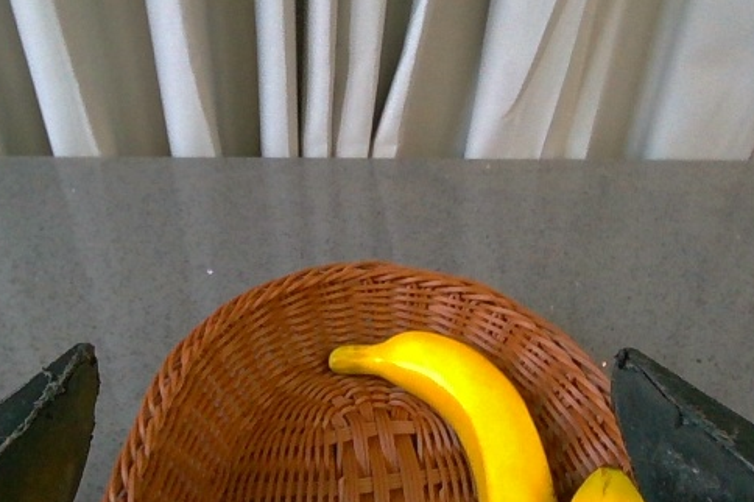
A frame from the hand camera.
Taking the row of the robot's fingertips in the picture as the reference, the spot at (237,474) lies below it.
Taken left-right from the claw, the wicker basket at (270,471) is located 2.7 cm to the left.
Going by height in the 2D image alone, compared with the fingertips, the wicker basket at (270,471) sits lower.
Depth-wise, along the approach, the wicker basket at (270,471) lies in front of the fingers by 15.0 cm.
